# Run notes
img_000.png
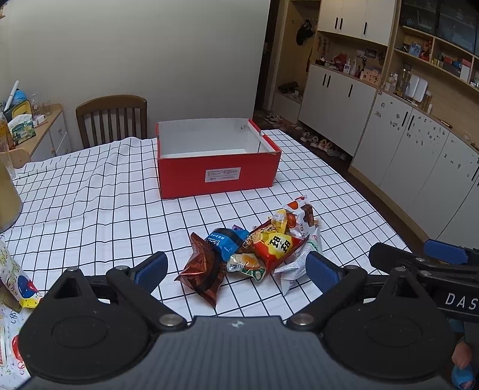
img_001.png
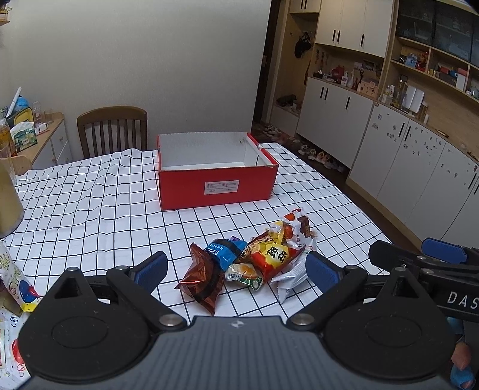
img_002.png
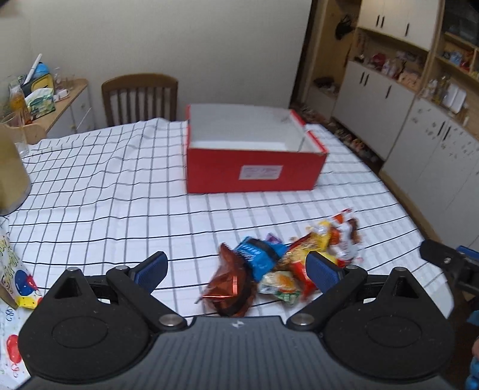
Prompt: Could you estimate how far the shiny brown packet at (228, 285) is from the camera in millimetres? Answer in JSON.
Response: {"result_mm": 254}

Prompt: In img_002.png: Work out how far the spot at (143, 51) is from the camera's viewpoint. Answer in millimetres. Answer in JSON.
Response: {"result_mm": 906}

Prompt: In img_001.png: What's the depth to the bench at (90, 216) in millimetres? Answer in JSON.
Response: {"result_mm": 436}

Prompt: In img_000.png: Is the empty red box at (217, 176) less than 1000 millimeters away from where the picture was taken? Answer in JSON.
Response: {"result": true}

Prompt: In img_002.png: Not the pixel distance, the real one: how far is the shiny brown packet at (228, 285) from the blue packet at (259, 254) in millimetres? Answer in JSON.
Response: {"result_mm": 65}

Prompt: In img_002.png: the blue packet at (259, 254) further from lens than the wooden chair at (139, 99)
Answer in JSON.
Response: {"result": false}

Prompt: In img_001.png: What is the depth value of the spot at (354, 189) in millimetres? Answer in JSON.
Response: {"result_mm": 2130}

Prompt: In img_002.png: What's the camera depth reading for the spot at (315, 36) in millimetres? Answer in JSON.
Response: {"result_mm": 2295}

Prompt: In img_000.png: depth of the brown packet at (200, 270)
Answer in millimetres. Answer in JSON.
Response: {"result_mm": 303}

